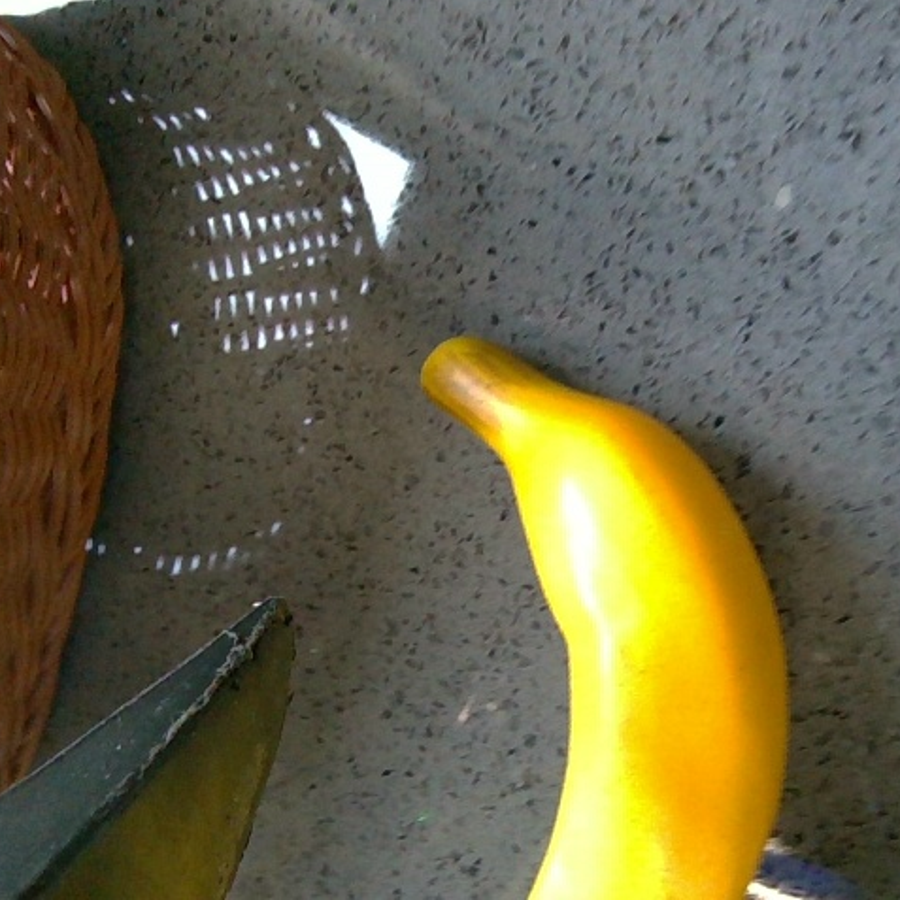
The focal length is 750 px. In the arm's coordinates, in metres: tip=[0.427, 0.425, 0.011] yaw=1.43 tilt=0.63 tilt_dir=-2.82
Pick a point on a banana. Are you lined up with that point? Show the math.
Banana: pixel (642, 550)
Spot straight below the gripper: (634, 599)
Error right in the image: about 0.001 m
Error up in the image: about 0.008 m
Image right, in the arm's axes = (cos(yaw), sin(yaw)) = (cos(1.43), sin(1.43)) = (0.140, 0.990)
Image up, in the arm's axes = (-sin(yaw), cos(yaw)) = (-0.990, 0.140)
Move = error right * image right + error up * image up = 0.001 * (0.140, 0.990) + 0.008 * (-0.990, 0.140) = (-0.008, 0.002) m
New position = tip + move = (0.427, 0.425) + (-0.008, 0.002) = (0.419, 0.427) m
Length of the move = sqrt((-0.008)^2 + 0.002^2) = 0.008 m
Lined up (within 0.02 m)? 0.008 < 0.02, so yes
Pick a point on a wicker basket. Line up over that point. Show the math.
Wicker basket: pixel (29, 250)
Spot straight below the gripper: (634, 599)
Error right in the image: about -0.127 m
Error up in the image: about 0.066 m
Image right, in the arm's axes = (cos(yaw), sin(yaw)) = (cos(1.43), sin(1.43)) = (0.140, 0.990)
Image up, in the arm's axes = (-sin(yaw), cos(yaw)) = (-0.990, 0.140)
Move = error right * image right + error up * image up = -0.127 * (0.140, 0.990) + 0.066 * (-0.990, 0.140) = (-0.083, -0.116) m
New position = tip + move = (0.427, 0.425) + (-0.083, -0.116) = (0.344, 0.309) m
Length of the move = sqrt((-0.083)^2 + (-0.116)^2) = 0.143 m
Lined up before the move (within 0.02 m)? 0.143 >= 0.02, so no
